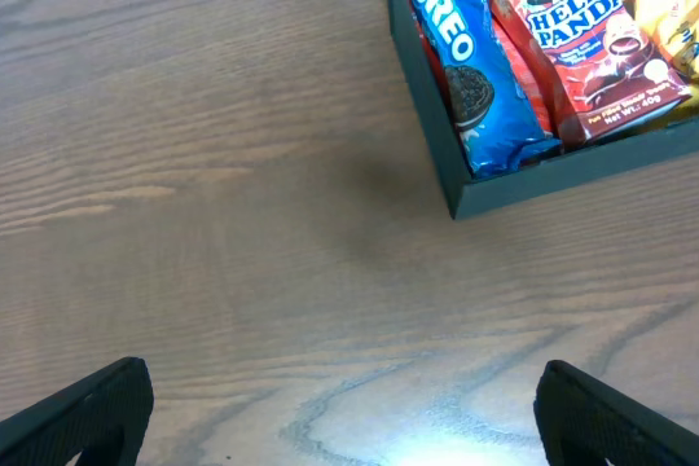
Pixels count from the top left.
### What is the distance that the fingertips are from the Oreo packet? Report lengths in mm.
The straight-line distance between the gripper tips and the Oreo packet is 192mm.

